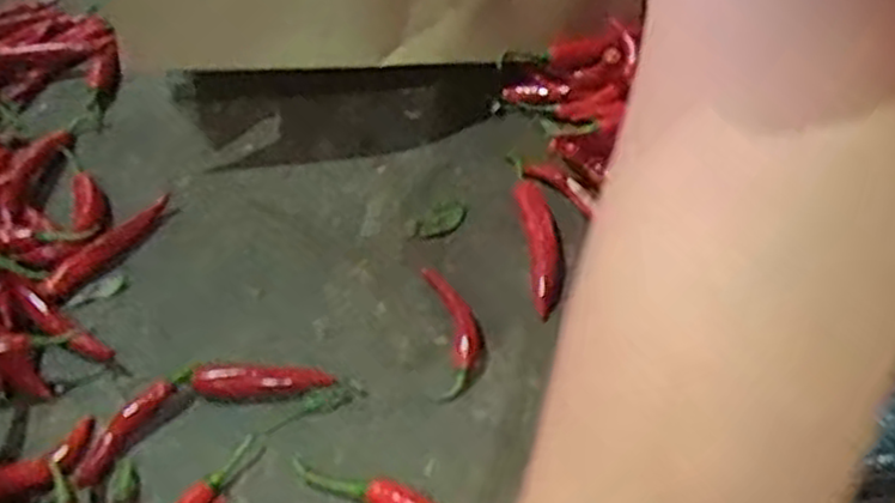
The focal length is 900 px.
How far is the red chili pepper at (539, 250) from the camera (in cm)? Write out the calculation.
Edges: (521, 179), (546, 320)
Real size: about 10.2 cm
Apparent size = sqrt((546 - 521)^2 + (320 - 179)^2) = 143 px
Distance = focal length * real size / apparent size = 900 * 10.2 / 143 = 64.2 cm
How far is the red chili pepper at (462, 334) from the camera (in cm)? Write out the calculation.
Edges: (435, 269), (452, 400)
Real size: about 8.7 cm
Apparent size = sqrt((452 - 435)^2 + (400 - 269)^2) = 132 px
Distance = focal length * real size / apparent size = 900 * 8.7 / 132 = 59.3 cm
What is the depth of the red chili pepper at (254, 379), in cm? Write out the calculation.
Edges: (190, 382), (336, 382)
Real size: about 9.3 cm
Apparent size = 336 - 190 = 146 px
Distance = focal length * real size / apparent size = 900 * 9.3 / 146 = 57.3 cm
